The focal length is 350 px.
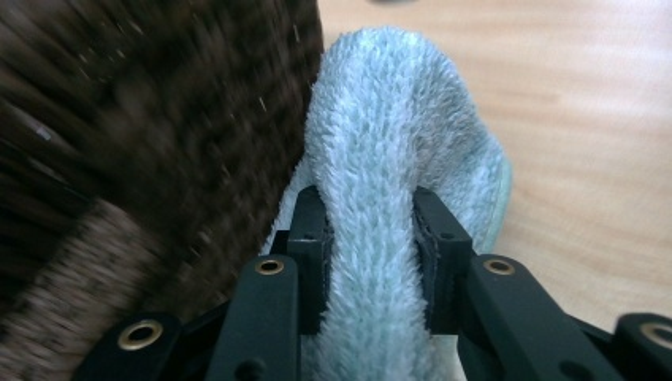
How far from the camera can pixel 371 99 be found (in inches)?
3.38

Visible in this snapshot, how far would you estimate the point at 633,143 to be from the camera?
15.8 cm

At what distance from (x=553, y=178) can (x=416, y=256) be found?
11.1cm

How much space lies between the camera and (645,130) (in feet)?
0.526

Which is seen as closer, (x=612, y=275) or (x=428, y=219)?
(x=428, y=219)

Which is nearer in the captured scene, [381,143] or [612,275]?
[381,143]

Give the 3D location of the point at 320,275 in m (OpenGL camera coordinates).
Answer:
(-0.003, -0.018, -0.075)

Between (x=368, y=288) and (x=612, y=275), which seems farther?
(x=612, y=275)

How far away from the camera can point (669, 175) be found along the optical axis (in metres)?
0.147

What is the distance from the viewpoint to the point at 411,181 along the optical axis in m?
0.088

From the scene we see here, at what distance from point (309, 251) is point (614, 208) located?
0.461ft

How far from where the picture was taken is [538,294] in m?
0.062

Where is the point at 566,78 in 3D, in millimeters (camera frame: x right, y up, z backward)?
(124, 60, -184)

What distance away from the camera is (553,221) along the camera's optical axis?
144 millimetres

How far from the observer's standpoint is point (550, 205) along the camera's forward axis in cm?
14.8

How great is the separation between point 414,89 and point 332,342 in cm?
6.3

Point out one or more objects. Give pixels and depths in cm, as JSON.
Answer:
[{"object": "towel", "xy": [389, 143], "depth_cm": 8.4}]
